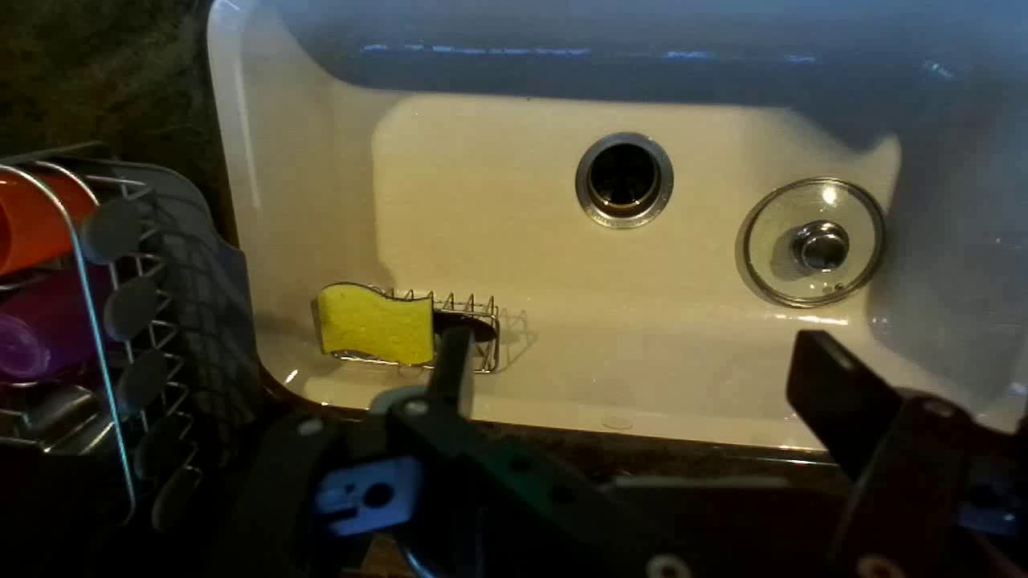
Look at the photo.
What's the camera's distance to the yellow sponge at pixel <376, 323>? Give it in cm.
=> ~60.6 cm.
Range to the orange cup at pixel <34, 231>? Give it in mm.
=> ~407 mm.
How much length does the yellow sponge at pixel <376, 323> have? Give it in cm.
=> ~11.9 cm.
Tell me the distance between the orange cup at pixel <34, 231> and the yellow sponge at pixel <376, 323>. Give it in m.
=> ~0.283 m.
